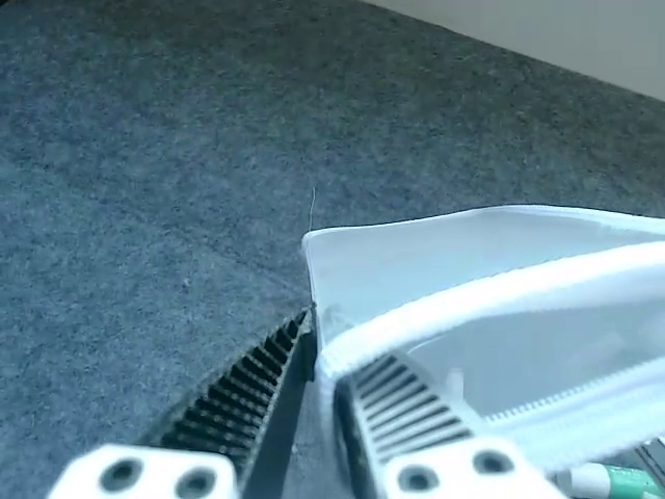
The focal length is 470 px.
Q1. Which has more distance from the camera: point (70, 272) or point (240, 36)?
A1. point (240, 36)

Q2. How far is point (246, 179) located from point (115, 34)? Report lengths in m. Leave out the unit.
A2. 0.200

Q3. Which one is farther, camera-wise: point (246, 179) or point (47, 453)?
A3. point (246, 179)

Q4. Which is the far one, point (399, 198) or point (115, 34)?
A4. point (115, 34)

Q5. How distant is point (47, 453) from point (240, 36)? Report lengths in m. Leave out the unit.
A5. 0.360

Q6. Distance of point (399, 198) relative to point (70, 272)? Report lengths in m. Leave out the unit.
A6. 0.243

